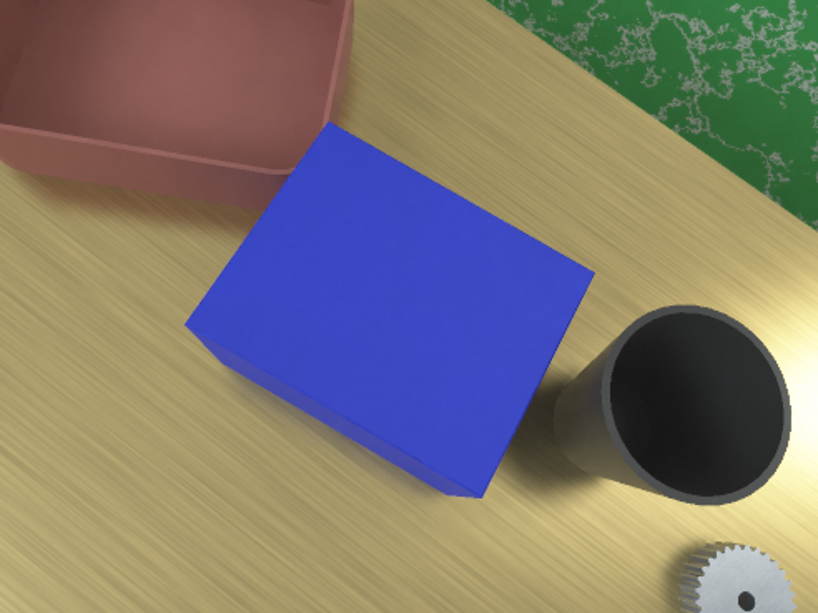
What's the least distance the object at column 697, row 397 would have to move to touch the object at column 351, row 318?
1.6 cm
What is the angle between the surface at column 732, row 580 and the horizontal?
0 deg
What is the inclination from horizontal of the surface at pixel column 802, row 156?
90 deg
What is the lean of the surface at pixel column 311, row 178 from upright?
90 deg
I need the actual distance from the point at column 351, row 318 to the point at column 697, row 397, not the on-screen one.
15.1 cm
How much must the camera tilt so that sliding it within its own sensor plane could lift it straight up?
74 deg
